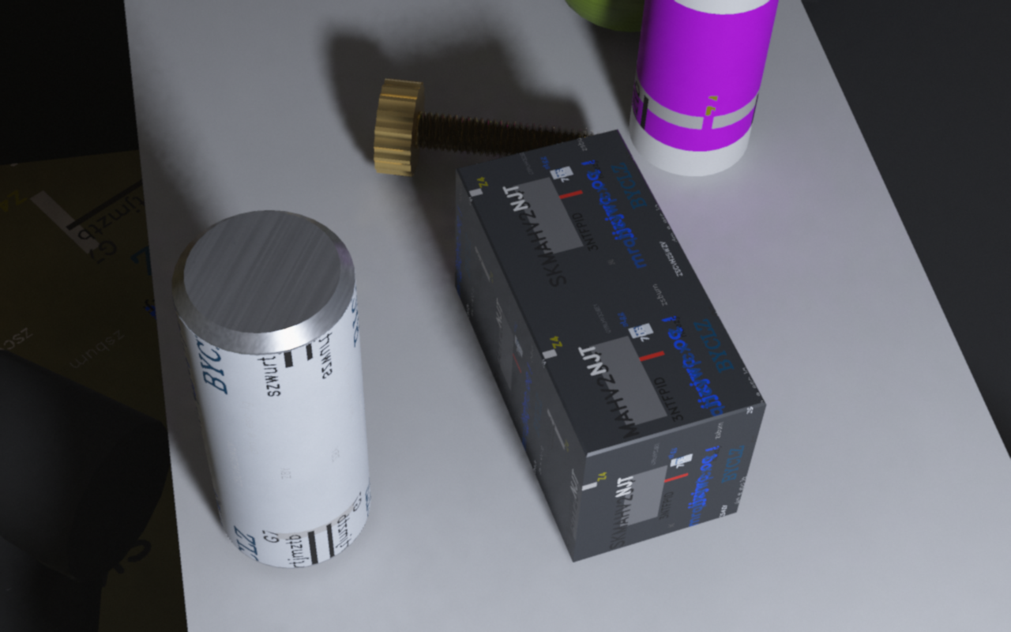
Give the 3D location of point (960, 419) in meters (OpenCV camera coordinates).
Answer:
(0.169, 0.038, 0.614)

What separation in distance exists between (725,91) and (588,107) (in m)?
0.079

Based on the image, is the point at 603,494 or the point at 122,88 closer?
the point at 603,494

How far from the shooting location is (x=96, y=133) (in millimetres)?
1237

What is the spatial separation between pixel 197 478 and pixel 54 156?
720 millimetres

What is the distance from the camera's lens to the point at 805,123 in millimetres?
704

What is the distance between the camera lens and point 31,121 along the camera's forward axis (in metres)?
1.214

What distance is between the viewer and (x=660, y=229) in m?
0.574

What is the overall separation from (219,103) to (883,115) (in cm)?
211.0

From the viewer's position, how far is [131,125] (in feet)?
4.055

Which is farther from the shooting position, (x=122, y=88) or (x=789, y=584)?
(x=122, y=88)

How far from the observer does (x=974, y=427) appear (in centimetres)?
61.2

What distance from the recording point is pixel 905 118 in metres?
2.664

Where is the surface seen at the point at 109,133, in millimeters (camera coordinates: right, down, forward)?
(-297, -137, 1238)

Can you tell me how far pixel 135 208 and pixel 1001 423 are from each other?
141.5cm

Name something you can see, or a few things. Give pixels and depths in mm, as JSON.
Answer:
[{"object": "box", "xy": [603, 344], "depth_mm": 543}]

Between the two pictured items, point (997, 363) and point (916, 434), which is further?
point (997, 363)

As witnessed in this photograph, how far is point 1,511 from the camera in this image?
28.30 inches
